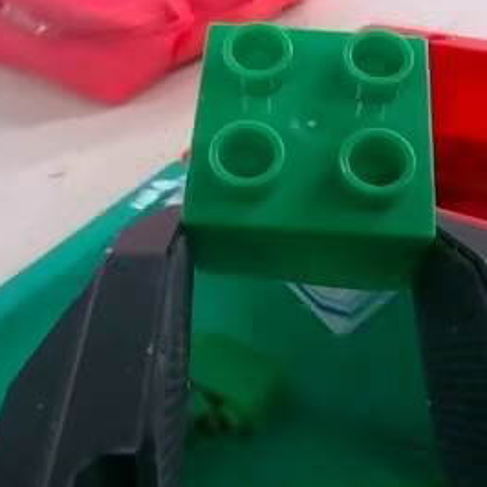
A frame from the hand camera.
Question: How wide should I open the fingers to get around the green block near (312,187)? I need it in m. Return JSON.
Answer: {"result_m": 0.030}

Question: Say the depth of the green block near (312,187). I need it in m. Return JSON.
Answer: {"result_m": 0.087}

